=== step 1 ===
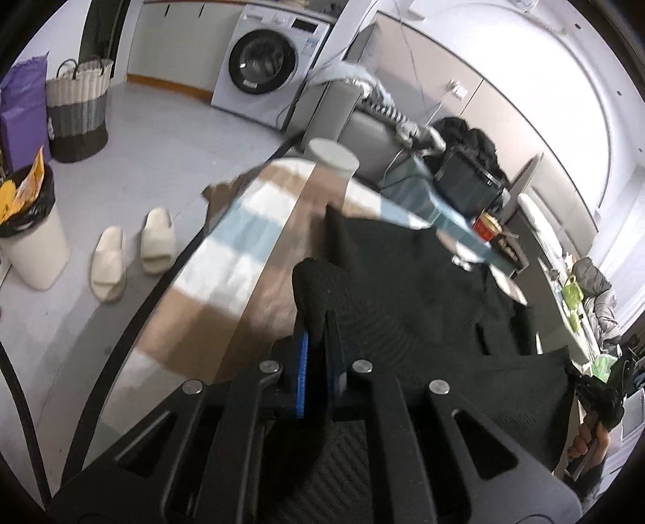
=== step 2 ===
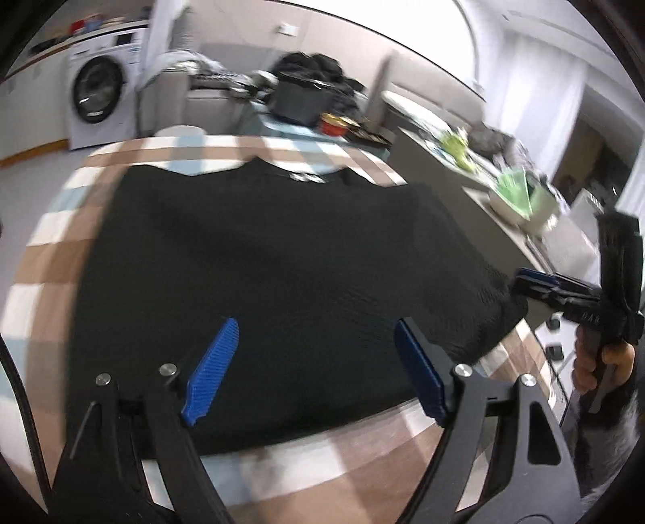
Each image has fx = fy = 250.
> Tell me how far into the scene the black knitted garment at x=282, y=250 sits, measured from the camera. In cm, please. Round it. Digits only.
26
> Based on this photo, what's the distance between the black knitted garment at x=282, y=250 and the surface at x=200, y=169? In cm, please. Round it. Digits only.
25
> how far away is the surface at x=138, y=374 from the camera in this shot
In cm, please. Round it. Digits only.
13
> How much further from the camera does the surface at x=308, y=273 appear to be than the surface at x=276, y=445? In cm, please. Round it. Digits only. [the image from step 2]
11
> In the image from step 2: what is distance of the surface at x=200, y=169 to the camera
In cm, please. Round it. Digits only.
39
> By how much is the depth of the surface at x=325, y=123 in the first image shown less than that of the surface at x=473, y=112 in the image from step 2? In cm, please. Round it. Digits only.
140
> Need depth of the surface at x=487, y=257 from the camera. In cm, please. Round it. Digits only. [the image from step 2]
57
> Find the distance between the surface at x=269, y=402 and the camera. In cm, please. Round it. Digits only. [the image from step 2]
15
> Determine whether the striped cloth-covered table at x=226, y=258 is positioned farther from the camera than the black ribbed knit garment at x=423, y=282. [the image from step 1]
No.
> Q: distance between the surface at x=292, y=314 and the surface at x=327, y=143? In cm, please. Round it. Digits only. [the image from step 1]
154
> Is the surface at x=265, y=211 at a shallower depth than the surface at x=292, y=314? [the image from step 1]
No.
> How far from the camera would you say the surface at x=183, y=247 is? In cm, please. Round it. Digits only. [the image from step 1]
87
